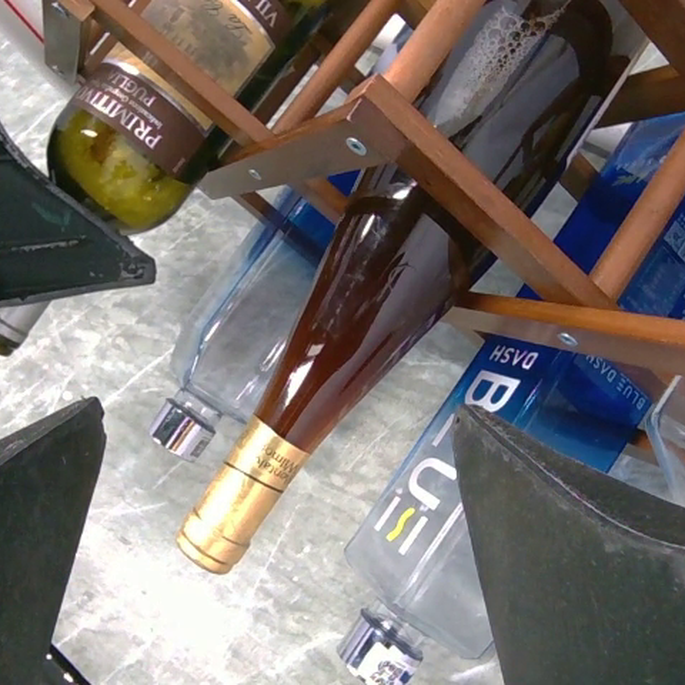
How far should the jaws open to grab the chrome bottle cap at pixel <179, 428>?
1.2 in.
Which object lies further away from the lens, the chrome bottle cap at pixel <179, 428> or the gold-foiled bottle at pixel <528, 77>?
The chrome bottle cap.
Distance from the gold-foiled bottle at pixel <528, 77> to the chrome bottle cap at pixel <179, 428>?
9.3 in.
